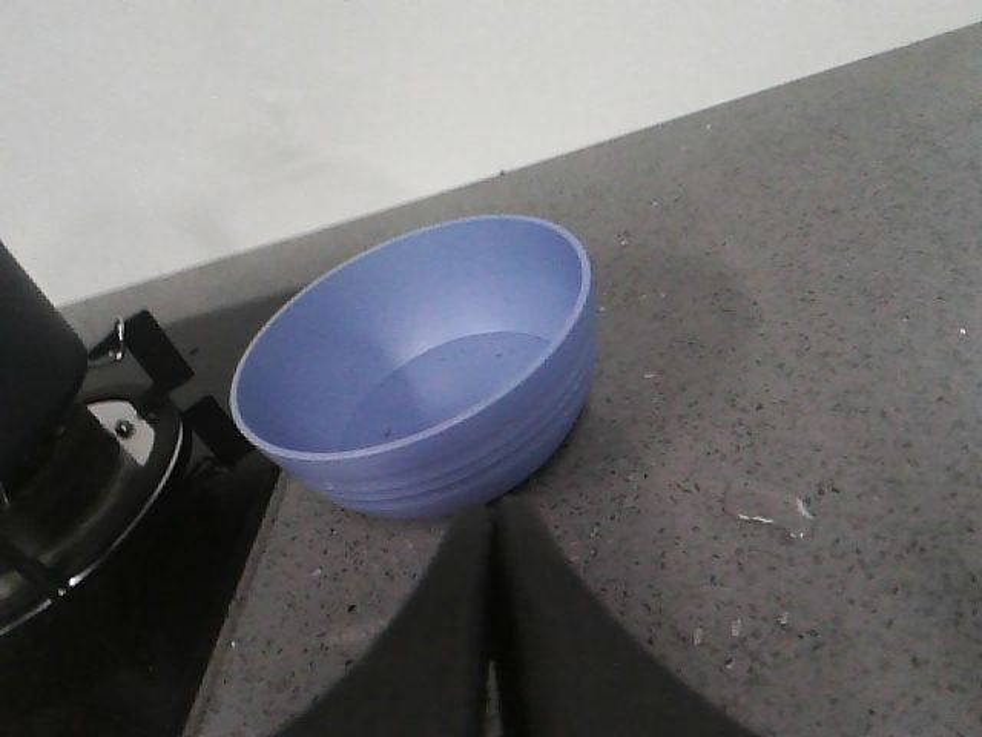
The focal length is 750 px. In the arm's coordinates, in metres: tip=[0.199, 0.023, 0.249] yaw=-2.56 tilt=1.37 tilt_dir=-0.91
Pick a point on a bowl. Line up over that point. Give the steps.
Bowl: at (424, 375)
Spot straight below the gripper: below the image
Offset right in the image ≈ -0.069 m
Offset up in the image ≈ 0.210 m
Image right, in the arm's axes = (cos(yaw), sin(yaw)) = (cos(-2.56), sin(-2.56)) = (-0.836, -0.549)
Image up, in the arm's axes = (-sin(yaw), cos(yaw)) = (0.549, -0.836)
Move = offset right * image right + offset up * image up = -0.069 * (-0.836, -0.549) + 0.210 * (0.549, -0.836) = (0.173, -0.138) m
New position = tip + move = (0.199, 0.023) + (0.173, -0.138) = (0.372, -0.115) m
Length of the move = sqrt(0.173^2 + (-0.138)^2) = 0.221 m
Already lined up (within 0.02 m)? 0.221 >= 0.02, so no
